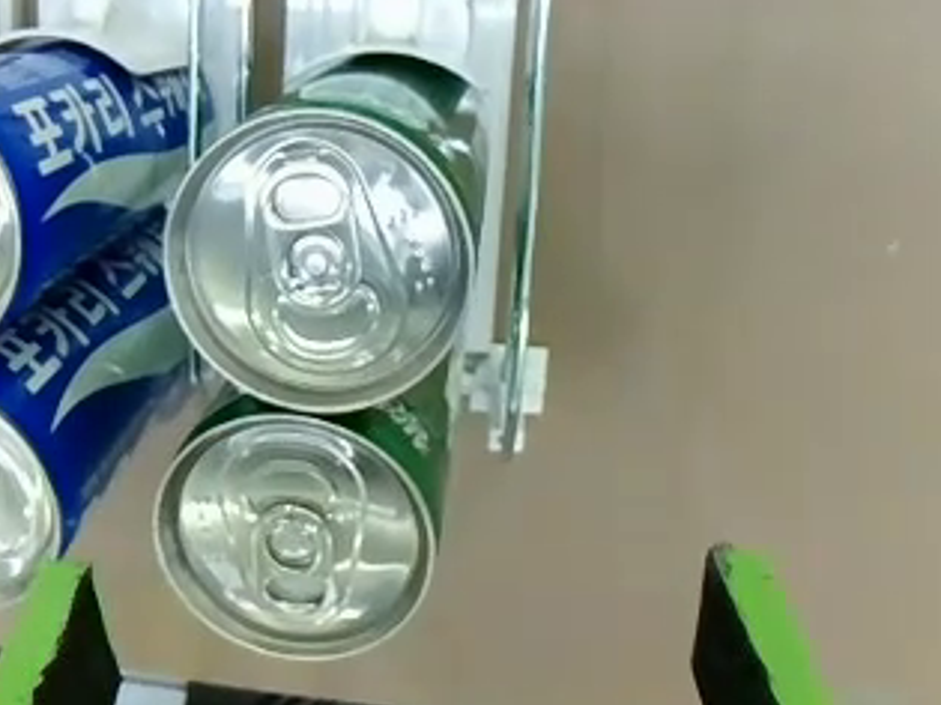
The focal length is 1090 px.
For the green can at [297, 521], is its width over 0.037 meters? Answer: yes
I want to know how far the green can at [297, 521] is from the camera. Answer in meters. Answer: It's 0.185 meters away.
